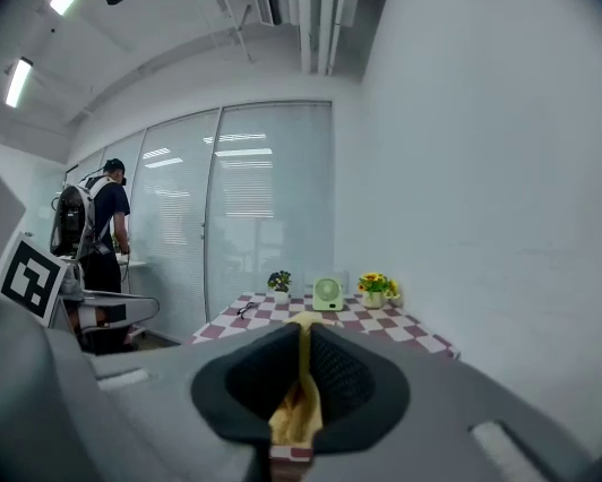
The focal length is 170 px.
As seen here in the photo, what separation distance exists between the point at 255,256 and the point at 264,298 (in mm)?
516

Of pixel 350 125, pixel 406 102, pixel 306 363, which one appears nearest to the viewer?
pixel 306 363

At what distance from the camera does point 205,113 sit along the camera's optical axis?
4.274ft

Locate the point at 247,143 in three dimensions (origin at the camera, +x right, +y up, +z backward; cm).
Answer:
(-46.1, 83.0, -129.8)

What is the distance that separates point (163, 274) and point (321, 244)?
4.810 ft

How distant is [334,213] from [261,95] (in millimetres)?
1285

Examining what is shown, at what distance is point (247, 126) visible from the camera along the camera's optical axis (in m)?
1.299

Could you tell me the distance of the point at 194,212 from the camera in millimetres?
1311

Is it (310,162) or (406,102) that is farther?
(310,162)

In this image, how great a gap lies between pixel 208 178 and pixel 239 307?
1.136 meters

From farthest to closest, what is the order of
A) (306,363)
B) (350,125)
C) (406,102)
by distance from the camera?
(350,125) > (406,102) > (306,363)

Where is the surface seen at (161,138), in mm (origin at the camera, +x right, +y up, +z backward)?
(-1451, 1050, -1317)

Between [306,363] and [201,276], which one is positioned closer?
[306,363]

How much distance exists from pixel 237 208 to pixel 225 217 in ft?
0.392

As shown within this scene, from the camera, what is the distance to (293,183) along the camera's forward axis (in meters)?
1.285

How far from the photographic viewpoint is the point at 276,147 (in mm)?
1290

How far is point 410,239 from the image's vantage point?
2.193 ft

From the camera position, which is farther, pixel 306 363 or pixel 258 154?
pixel 258 154

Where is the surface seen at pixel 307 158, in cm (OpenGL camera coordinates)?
(4.7, 65.7, -128.1)

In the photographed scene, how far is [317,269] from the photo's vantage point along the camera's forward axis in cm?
128.2

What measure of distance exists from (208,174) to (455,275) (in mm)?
1682

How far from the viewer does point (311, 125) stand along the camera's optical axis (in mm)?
1281

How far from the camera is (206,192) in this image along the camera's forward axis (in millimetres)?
1303
